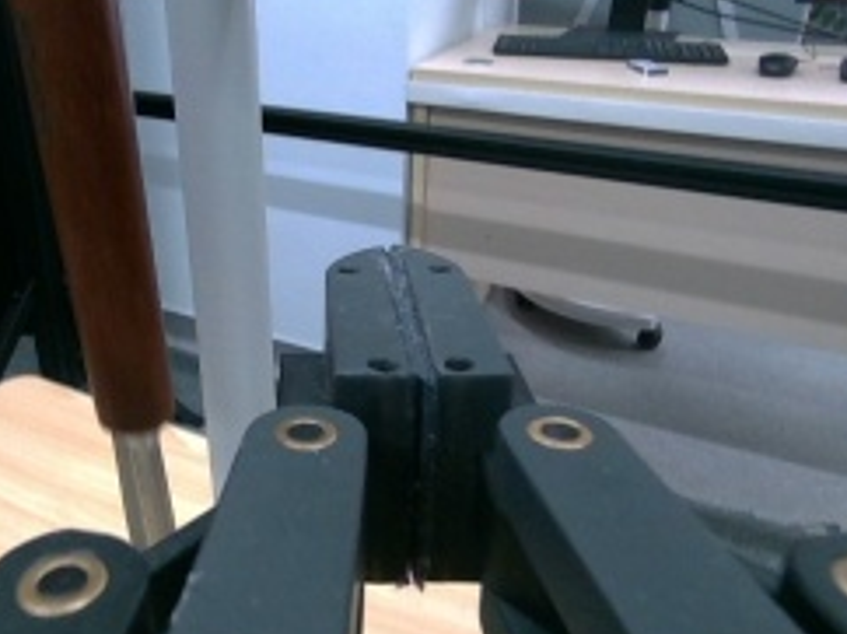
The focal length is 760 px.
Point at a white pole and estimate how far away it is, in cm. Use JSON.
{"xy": [218, 159], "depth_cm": 16.8}
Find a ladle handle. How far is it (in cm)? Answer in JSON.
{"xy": [82, 141], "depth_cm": 13.6}
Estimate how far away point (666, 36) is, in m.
1.600
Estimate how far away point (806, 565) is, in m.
0.056
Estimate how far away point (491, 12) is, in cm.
176.6
